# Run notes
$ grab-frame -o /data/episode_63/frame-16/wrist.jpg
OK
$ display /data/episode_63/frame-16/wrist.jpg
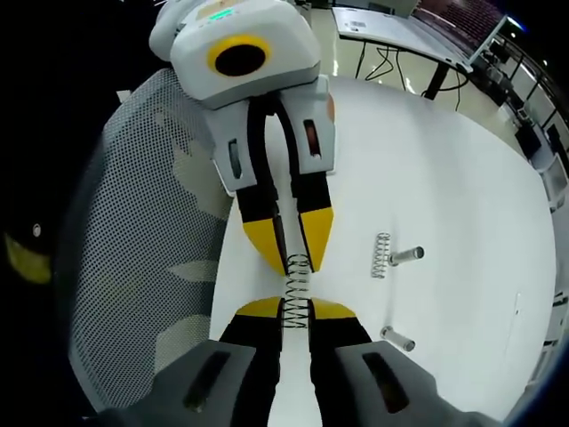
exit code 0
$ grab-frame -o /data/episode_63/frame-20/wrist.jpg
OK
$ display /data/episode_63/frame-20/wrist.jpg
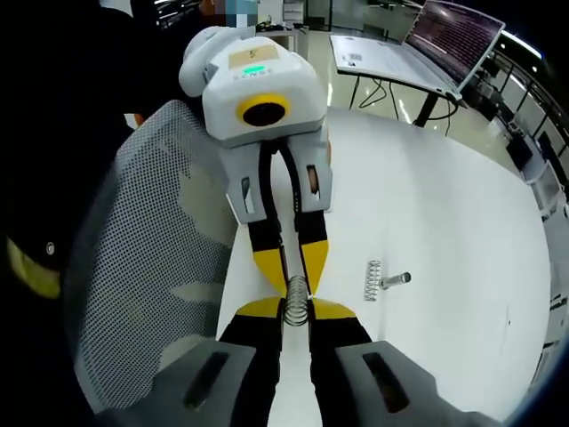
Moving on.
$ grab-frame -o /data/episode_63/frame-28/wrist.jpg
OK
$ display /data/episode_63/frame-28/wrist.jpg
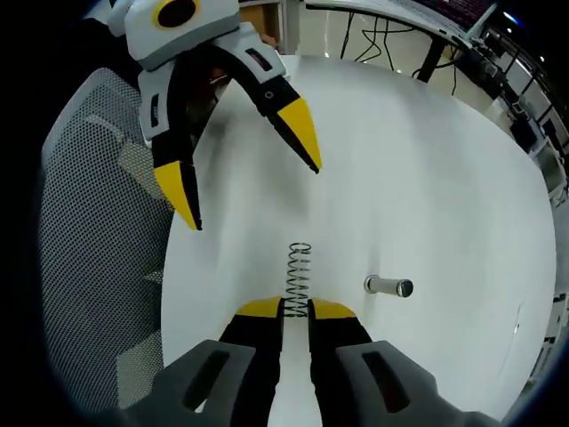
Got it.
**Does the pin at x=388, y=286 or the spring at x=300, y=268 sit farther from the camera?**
The spring.

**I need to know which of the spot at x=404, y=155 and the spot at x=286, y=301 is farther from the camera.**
The spot at x=404, y=155.

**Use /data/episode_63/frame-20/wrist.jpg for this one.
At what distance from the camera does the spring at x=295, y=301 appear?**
Roughly 116 mm.

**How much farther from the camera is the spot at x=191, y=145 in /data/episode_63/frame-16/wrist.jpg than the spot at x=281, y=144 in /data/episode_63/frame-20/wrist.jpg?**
56 mm.

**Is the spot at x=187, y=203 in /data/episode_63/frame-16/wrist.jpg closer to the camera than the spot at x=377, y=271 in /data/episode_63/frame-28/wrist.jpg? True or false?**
False.

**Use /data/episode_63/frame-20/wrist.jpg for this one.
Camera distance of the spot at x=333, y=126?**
Roughly 345 mm.

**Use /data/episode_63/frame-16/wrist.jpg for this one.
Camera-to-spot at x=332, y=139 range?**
Roughly 105 mm.

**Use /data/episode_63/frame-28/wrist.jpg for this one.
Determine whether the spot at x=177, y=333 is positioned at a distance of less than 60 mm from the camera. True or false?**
False.

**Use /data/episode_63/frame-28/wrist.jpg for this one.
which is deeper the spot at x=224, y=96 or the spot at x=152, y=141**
The spot at x=224, y=96.

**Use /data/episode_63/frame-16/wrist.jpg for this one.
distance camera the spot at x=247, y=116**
Roughly 106 mm.

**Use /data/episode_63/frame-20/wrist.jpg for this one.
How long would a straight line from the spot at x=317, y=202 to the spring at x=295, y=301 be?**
Roughly 71 mm.

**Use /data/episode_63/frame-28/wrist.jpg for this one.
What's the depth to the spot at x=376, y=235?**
Roughly 162 mm.

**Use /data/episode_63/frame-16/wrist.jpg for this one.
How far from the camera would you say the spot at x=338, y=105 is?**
Roughly 282 mm.

